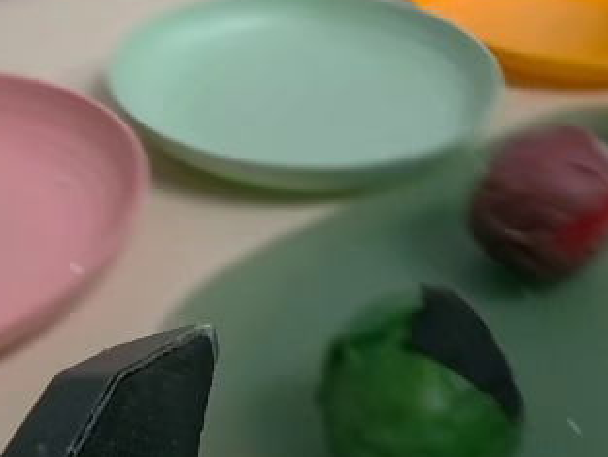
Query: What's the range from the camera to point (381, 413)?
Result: about 181 millimeters
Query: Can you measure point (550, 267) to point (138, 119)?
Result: about 184 millimeters
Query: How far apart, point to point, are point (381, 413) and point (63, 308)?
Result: about 131 millimeters
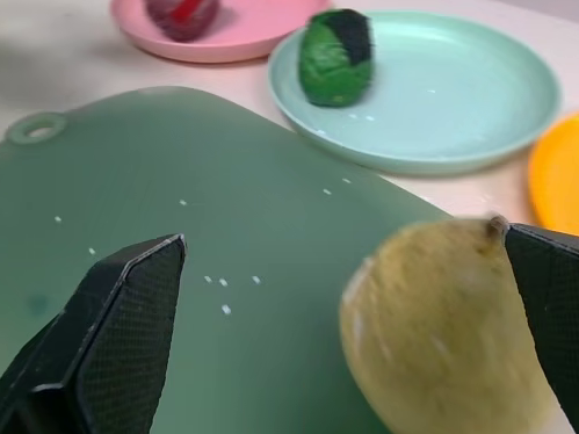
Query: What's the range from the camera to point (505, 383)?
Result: about 116 millimeters
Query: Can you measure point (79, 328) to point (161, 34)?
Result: about 382 millimeters
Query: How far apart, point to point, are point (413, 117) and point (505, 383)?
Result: about 213 millimeters
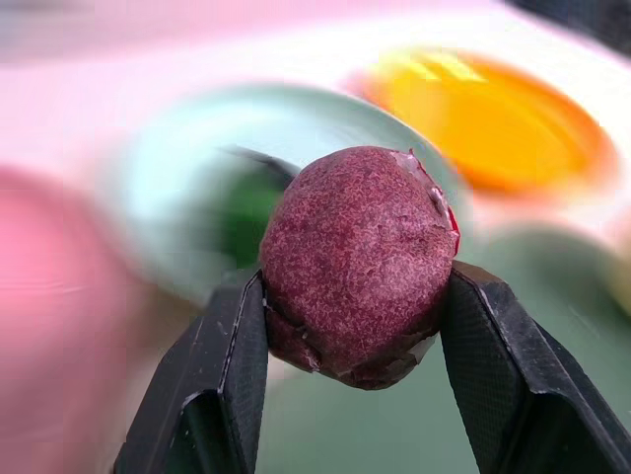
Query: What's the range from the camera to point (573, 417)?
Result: about 58 millimeters
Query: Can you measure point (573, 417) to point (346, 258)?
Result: about 47 millimeters
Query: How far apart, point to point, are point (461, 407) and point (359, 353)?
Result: about 24 millimeters
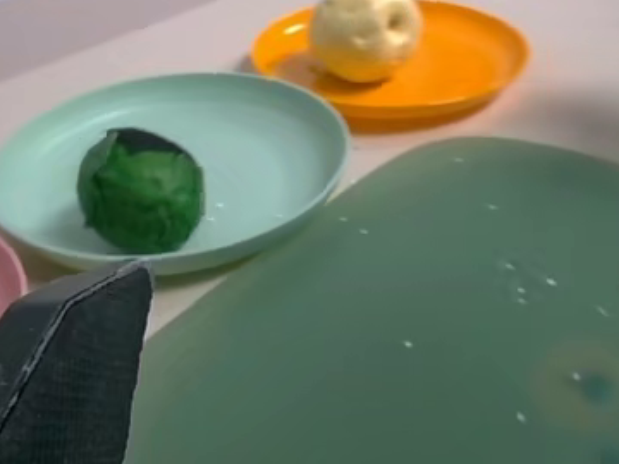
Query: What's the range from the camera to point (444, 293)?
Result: about 289 millimeters
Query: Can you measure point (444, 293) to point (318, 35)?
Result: about 219 millimeters
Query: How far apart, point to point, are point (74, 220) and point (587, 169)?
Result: about 270 millimeters
